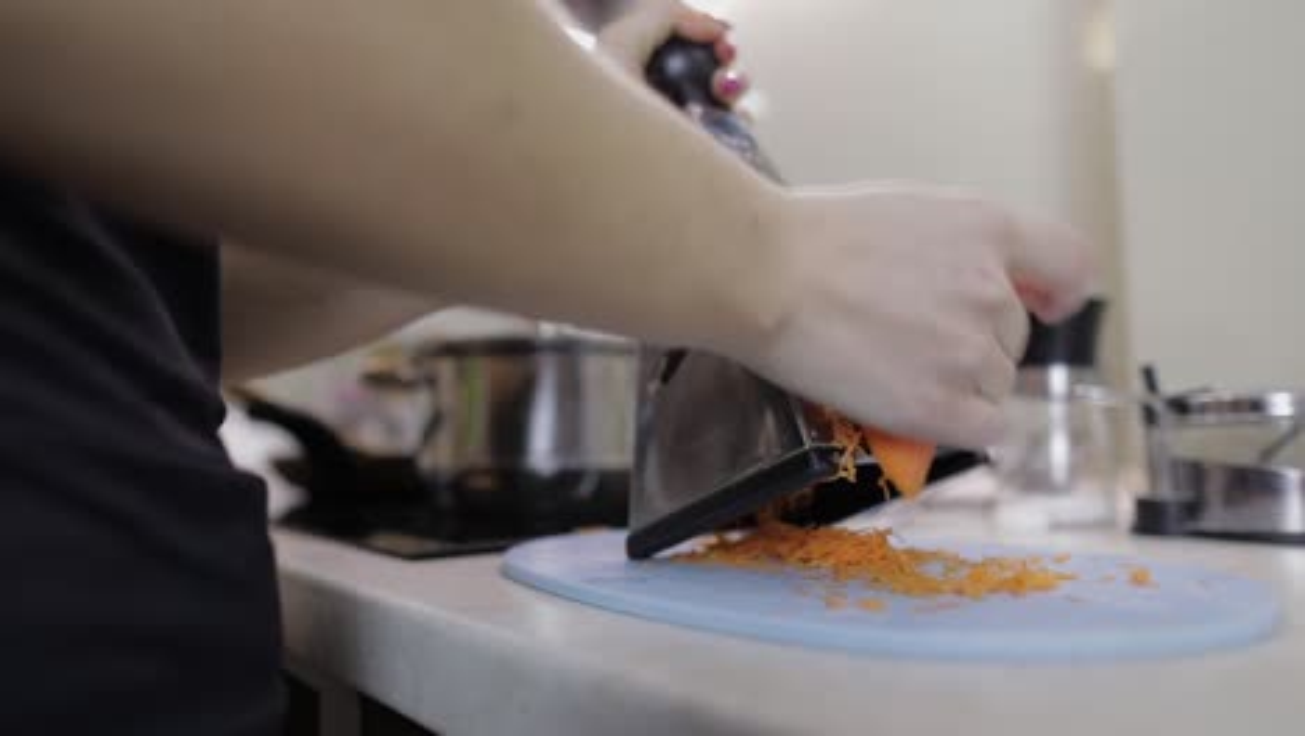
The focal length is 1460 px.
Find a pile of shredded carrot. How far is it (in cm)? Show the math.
Location: (871, 550)
Opposite edges: (678, 556), (1072, 578)
Size in pixels = sqrt((1072 - 678)**2 + (578 - 556)**2) = 395 px
True size ~ 18.5 cm
Depth = focal length * true size / size in pixels = 1460 * 18.5 / 395 = 68.4 cm
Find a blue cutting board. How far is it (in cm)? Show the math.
Location: (916, 623)
Opposite edges: (503, 567), (1272, 628)
Size in pixels = sqrt((1272 - 503)**2 + (628 - 567)**2) = 771 px
True size ~ 30.5 cm
Depth = focal length * true size / size in pixels = 1460 * 30.5 / 771 = 57.8 cm
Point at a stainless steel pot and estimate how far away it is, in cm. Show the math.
Location: (522, 419)
Opposite edges: (369, 380), (631, 430)
Size in pixels = sqrt((631 - 369)**2 + (430 - 380)**2) = 267 px
True size ~ 21.6 cm
Depth = focal length * true size / size in pixels = 1460 * 21.6 / 267 = 118.1 cm
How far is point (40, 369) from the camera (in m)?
0.478
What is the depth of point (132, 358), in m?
0.505
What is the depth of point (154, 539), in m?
0.500
